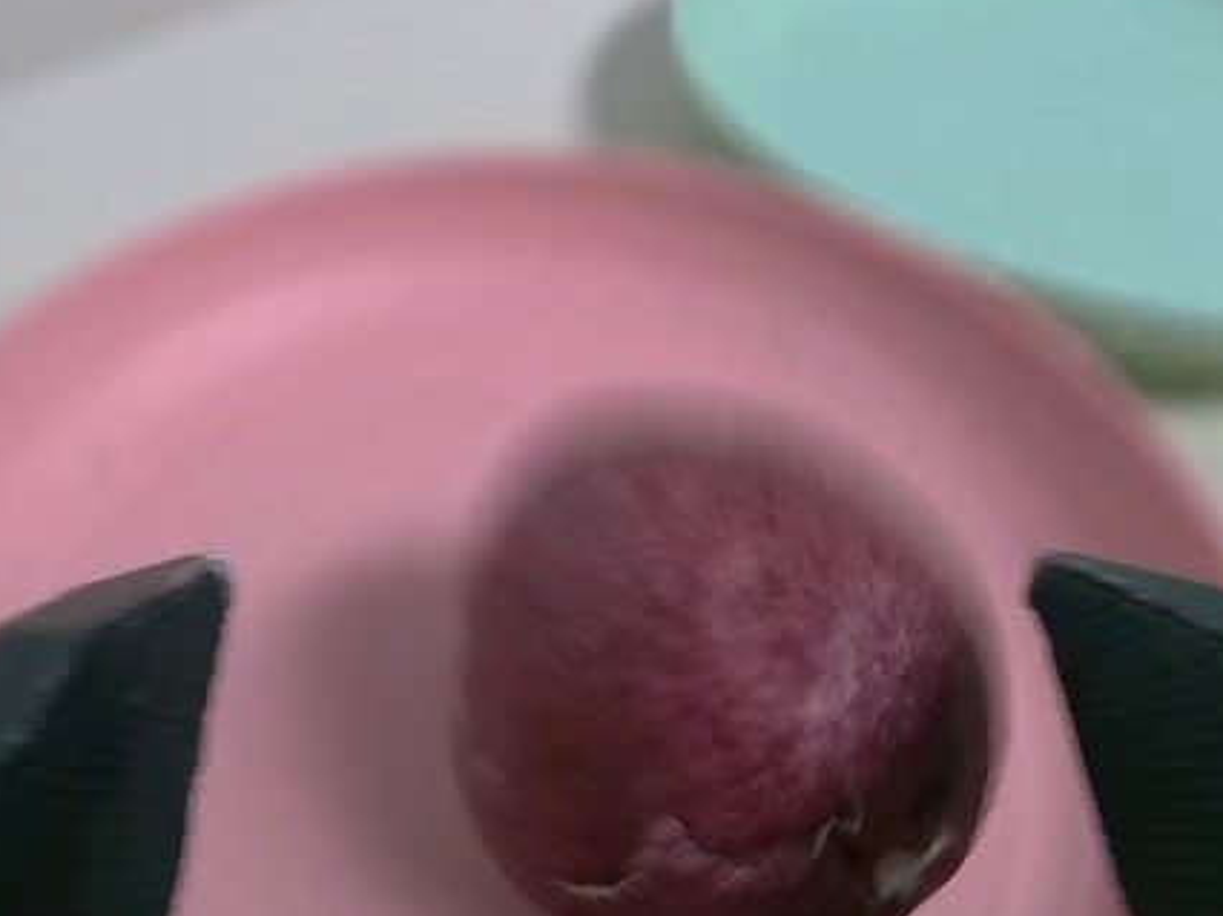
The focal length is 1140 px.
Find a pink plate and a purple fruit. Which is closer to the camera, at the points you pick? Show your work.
Pink plate: pixel (73, 552), depth: about 17.8 cm
Purple fruit: pixel (727, 687), depth: about 9.6 cm
Compare the depths: 9.6 < 17.8
Answer: purple fruit
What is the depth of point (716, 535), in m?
0.105
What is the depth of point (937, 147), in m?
0.255
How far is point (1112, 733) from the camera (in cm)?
8.8
